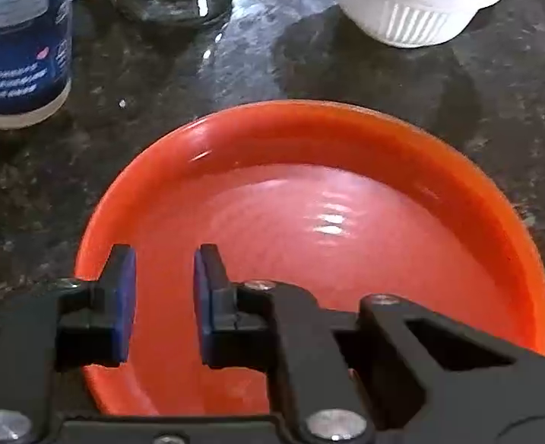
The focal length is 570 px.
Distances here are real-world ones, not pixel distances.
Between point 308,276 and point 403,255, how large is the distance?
0.157 ft

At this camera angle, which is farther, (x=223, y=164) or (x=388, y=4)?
(x=388, y=4)

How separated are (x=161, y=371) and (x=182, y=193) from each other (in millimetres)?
85

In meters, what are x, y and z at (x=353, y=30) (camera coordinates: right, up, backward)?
(0.058, 0.130, -0.374)

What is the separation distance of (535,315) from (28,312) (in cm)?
20.7

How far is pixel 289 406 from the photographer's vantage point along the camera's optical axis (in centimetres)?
7.0

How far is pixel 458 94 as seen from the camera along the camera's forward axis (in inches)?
13.87

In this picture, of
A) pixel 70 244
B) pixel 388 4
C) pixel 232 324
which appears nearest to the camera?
pixel 232 324

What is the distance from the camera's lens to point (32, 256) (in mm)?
236

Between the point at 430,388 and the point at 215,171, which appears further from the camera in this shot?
the point at 215,171

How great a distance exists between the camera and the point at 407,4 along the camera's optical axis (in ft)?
1.02

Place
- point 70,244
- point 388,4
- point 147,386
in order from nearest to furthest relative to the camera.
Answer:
point 147,386, point 70,244, point 388,4

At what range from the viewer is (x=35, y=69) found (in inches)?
9.81

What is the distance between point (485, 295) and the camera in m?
0.25

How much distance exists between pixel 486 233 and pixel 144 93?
19.6 centimetres

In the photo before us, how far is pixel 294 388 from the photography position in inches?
2.86

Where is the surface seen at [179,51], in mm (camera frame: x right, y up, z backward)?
(-56, 104, -332)

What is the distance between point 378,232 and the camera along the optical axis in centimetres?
26.6

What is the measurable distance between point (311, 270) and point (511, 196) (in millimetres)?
138

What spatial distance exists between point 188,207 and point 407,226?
0.342 ft

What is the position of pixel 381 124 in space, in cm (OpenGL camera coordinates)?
(5.4, 4.7, -27.5)

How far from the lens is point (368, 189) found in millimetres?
278

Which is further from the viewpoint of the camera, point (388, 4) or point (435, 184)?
point (388, 4)
